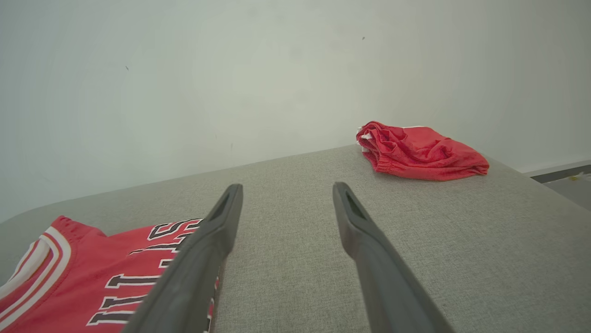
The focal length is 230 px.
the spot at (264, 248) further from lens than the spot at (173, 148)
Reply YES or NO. NO
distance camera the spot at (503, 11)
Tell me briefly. Depth: 0.533 meters.
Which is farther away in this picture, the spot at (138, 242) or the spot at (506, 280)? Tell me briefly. The spot at (138, 242) is further.
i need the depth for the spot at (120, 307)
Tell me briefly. Estimated at 0.182 meters.
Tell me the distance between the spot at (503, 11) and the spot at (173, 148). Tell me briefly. roughly 0.928 meters
